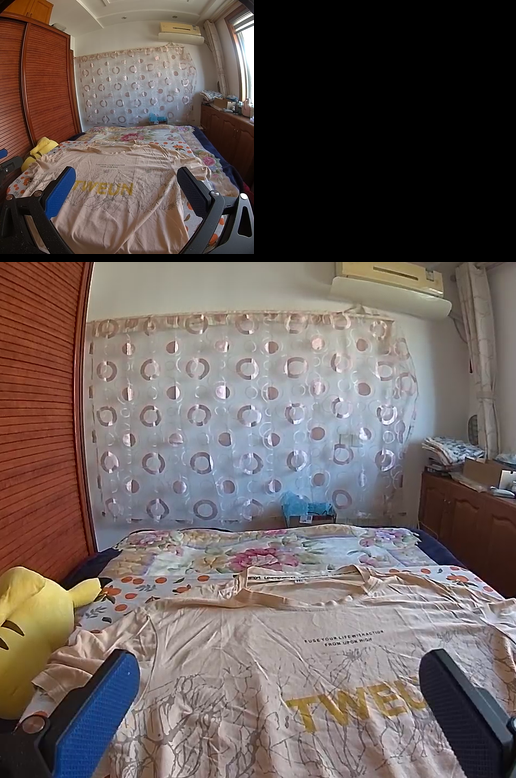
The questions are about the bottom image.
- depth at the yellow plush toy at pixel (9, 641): 0.48 meters.
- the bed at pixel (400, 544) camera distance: 1.45 meters.
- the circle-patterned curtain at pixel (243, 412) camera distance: 2.08 meters.
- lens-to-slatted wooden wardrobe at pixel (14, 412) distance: 0.74 meters.
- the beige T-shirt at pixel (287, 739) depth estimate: 0.24 meters.
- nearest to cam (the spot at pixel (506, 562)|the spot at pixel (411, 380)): The spot at pixel (506, 562).
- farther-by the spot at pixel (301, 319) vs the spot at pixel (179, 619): 1.51 meters.
